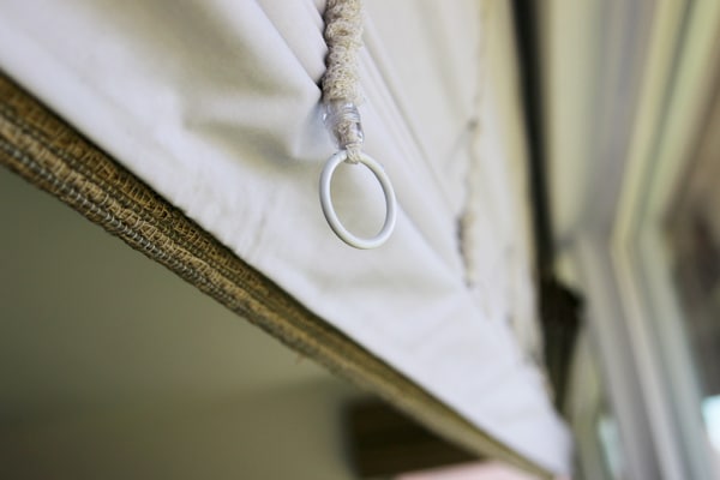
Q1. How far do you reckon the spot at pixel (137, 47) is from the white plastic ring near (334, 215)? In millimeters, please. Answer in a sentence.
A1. The distance separating the spot at pixel (137, 47) and the white plastic ring near (334, 215) is roughly 45 mm.

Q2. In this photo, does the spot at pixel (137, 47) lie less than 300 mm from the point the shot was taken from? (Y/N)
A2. Y

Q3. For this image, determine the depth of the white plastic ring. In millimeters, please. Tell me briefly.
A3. The white plastic ring sits 190 mm from the camera.

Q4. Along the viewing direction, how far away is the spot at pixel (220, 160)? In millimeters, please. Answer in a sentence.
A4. The camera is separated from the spot at pixel (220, 160) by 201 mm.

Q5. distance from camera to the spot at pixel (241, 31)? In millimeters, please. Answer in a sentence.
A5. From where the picture was taken, the spot at pixel (241, 31) is about 189 mm away.

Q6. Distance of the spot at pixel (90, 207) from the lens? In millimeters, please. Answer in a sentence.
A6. The spot at pixel (90, 207) appears at a camera distance of 182 mm.

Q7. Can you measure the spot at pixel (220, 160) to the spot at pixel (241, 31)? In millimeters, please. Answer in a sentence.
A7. A string stretched from the spot at pixel (220, 160) to the spot at pixel (241, 31) would measure 26 mm.

